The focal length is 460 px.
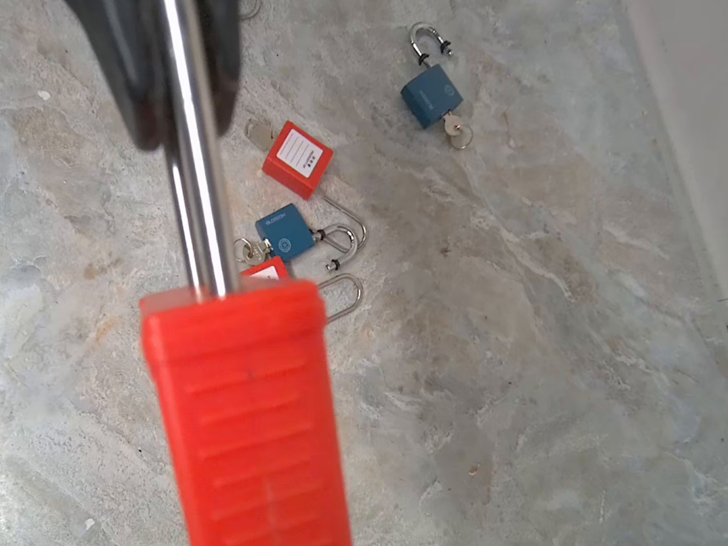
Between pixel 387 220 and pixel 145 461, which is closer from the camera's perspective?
pixel 145 461

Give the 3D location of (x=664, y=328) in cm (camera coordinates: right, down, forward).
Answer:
(27.9, 5.6, 51.0)

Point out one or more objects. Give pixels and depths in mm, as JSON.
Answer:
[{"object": "key", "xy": [431, 98], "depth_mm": 456}, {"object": "white label", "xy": [297, 158], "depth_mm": 383}]

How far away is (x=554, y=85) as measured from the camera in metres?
0.540

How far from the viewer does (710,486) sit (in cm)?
48.2

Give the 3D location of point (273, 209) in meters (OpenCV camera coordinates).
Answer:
(-0.079, -0.048, 0.385)

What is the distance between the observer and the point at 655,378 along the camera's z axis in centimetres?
49.0

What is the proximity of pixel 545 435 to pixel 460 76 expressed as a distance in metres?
0.321

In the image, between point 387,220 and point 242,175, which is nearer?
point 242,175

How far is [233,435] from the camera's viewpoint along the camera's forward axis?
4.6cm

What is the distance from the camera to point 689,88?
587 millimetres

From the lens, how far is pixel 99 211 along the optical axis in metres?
0.328

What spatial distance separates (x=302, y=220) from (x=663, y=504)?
15.95 inches

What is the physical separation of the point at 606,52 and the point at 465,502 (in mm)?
457

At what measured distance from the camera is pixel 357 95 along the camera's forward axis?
1.466 ft

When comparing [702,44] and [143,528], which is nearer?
[143,528]

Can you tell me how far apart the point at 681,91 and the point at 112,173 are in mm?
581

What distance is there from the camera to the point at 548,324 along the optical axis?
0.460 metres
